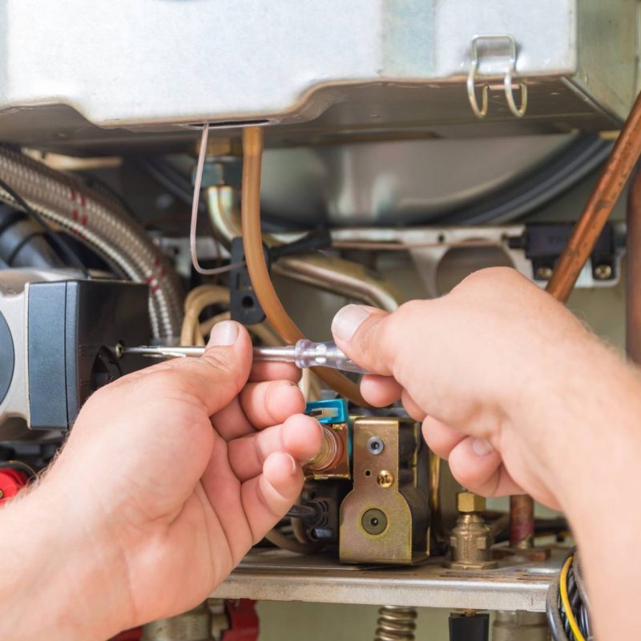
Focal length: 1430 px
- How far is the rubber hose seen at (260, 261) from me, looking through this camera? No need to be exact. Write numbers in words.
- Seven hundred eighty-eight millimetres
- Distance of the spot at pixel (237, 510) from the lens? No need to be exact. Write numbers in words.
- Seven hundred sixty millimetres
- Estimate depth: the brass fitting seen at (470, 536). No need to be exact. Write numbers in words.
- Seven hundred eighty-one millimetres
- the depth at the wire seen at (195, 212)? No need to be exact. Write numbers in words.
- Seven hundred sixty-six millimetres
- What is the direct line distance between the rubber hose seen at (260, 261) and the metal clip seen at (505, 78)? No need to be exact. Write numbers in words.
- One hundred eighty-seven millimetres
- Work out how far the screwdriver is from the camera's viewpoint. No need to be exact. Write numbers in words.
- Seven hundred seventy millimetres
